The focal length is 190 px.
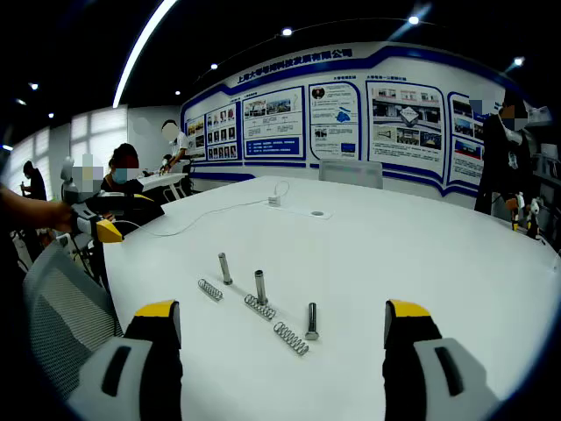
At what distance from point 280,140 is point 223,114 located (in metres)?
1.410

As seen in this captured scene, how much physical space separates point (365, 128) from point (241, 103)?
81.74 inches

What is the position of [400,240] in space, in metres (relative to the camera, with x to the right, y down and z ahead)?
(0.300, 0.062, 0.407)

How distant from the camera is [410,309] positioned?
0.079 metres

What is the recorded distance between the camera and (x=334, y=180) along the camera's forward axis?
115.8 cm

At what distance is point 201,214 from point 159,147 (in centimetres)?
434.5

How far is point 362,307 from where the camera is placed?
232 mm

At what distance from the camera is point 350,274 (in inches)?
12.10

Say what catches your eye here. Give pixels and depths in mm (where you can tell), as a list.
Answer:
- thin cable (198, 217)
- white table (411, 255): 338 mm
- white plug (274, 200): 659 mm

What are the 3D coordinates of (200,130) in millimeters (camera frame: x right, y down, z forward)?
(-1860, -1926, 3486)

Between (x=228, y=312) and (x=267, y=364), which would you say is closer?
(x=267, y=364)

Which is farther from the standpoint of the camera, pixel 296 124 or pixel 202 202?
pixel 296 124

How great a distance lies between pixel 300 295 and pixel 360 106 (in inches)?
87.73

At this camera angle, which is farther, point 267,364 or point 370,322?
point 370,322

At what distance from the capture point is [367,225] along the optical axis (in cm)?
50.0

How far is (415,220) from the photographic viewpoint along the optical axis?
0.526 meters

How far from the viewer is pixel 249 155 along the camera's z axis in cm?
294.7

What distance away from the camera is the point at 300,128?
228.5 cm
